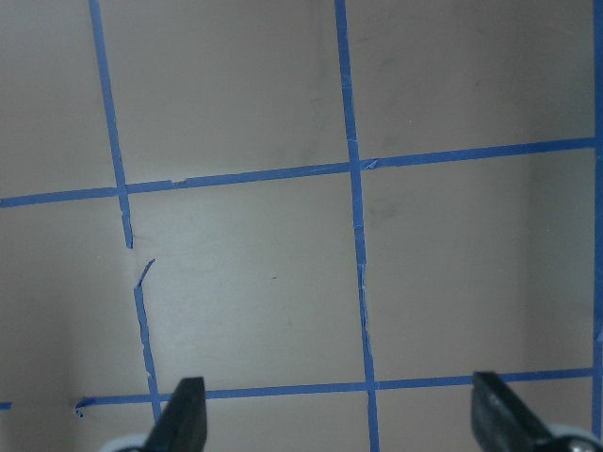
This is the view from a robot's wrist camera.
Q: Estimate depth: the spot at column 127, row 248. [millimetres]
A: 475 mm.
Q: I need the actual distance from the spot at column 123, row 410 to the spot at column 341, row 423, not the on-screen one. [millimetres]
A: 252 mm.
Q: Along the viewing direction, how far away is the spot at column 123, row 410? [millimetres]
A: 508 mm.
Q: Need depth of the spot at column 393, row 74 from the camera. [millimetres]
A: 427 mm.
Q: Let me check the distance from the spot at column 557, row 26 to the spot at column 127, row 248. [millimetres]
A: 483 mm.
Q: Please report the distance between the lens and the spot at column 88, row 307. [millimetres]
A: 489 mm.
